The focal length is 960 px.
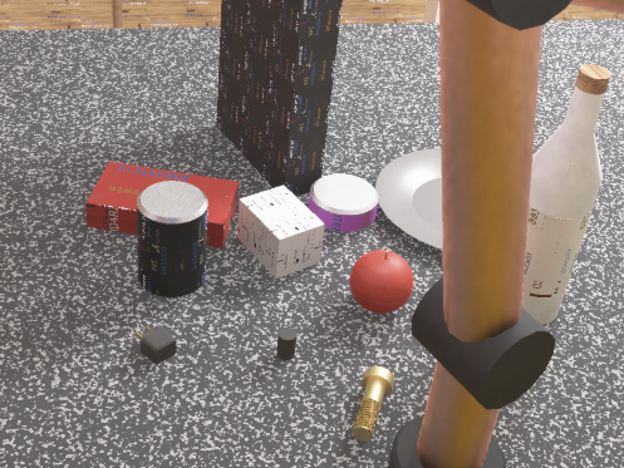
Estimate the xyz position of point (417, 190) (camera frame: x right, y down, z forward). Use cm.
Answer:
(13.8, -5.8, 125.3)

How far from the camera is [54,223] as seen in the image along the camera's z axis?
1.135 metres

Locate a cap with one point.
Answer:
(286, 344)

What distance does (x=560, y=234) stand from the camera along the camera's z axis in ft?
3.247

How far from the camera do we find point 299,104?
3.725 feet

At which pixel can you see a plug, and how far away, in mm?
[157, 345], 962 mm

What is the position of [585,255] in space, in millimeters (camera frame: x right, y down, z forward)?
(340, 27, 1181)

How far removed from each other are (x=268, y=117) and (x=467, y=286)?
1.821 ft

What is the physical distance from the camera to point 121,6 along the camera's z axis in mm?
2706

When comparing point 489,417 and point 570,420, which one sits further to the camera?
point 570,420

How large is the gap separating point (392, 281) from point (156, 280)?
0.253 m

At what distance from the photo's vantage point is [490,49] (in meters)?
0.546

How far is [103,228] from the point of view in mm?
1134

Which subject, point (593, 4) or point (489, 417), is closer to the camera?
point (593, 4)

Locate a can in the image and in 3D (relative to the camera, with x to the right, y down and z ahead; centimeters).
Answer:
[172,239], at (-14.4, 0.5, 99.7)

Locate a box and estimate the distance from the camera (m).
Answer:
(280, 231), 1.069 m

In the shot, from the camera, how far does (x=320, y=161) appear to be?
1209 millimetres

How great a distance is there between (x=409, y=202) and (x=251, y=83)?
0.827 feet

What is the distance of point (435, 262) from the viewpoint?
3.748ft

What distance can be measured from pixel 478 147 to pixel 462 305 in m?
0.158

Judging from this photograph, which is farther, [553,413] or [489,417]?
[553,413]
